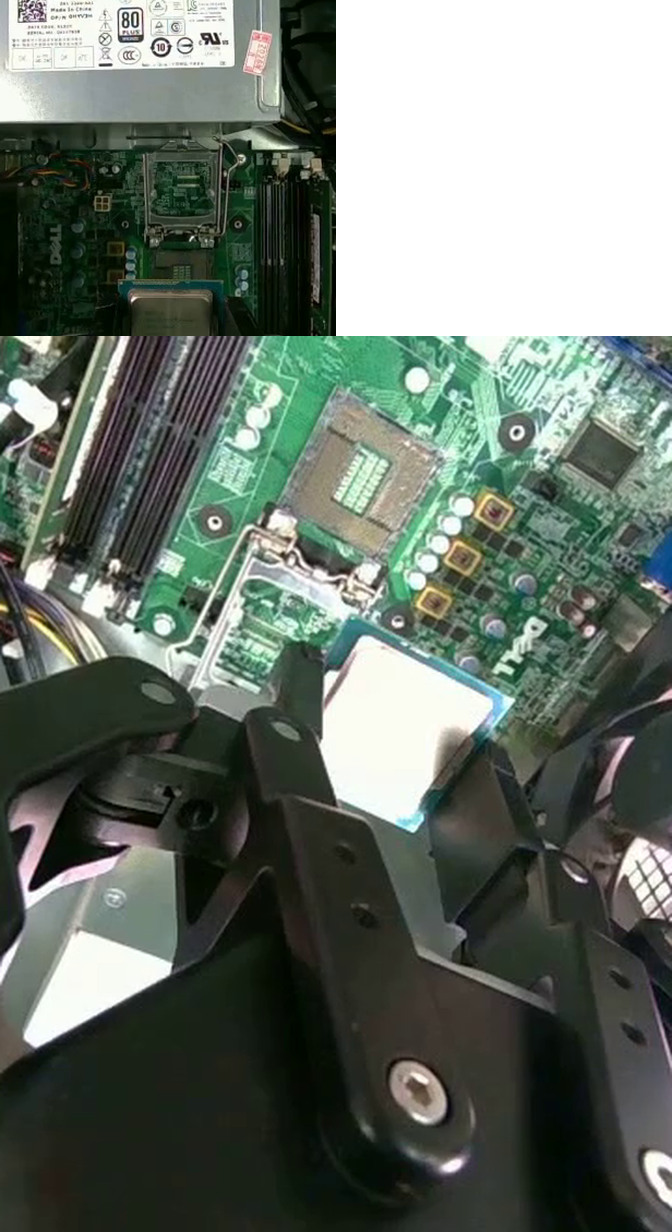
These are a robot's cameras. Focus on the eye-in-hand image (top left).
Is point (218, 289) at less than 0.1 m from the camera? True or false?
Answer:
False.
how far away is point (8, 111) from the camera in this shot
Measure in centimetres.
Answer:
About 14.5 cm.
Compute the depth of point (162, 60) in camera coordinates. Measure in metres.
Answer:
About 0.146 m.
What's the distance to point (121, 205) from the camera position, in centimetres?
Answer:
About 28.9 cm.
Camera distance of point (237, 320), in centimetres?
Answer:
About 12.8 cm.
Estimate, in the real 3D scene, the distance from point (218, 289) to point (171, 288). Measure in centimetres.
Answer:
About 1.7 cm.
